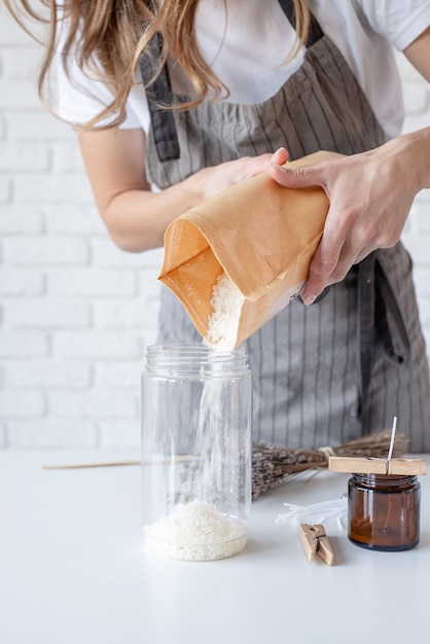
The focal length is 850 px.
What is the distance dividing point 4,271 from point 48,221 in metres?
0.17

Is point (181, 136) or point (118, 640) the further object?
point (181, 136)

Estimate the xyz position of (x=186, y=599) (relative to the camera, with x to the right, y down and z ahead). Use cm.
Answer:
(-2, 23, 70)

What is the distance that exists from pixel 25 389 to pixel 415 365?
1199 millimetres

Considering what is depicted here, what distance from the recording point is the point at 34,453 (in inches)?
48.7

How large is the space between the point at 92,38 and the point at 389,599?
2.63ft

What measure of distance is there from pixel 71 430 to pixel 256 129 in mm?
1238

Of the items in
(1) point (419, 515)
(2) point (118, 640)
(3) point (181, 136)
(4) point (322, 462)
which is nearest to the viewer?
(2) point (118, 640)

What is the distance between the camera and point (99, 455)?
1210 mm

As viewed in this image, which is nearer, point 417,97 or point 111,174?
point 111,174

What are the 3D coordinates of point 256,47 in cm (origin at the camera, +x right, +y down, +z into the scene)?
(6, -37, 116)

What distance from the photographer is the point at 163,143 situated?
1.23 metres

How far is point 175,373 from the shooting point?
857 millimetres

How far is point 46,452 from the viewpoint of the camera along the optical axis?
1240 millimetres

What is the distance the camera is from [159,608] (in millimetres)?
680

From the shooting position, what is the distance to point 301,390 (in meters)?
1.30

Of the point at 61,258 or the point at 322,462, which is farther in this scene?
the point at 61,258

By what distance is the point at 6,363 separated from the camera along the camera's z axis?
2189 mm

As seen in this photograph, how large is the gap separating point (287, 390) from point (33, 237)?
42.2 inches

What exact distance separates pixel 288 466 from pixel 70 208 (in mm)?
1278

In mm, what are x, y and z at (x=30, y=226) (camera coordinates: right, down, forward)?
(-466, -240, 2148)

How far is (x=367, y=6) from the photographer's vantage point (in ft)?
3.59

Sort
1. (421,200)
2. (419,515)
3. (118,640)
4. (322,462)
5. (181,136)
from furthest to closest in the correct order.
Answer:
(421,200)
(181,136)
(322,462)
(419,515)
(118,640)
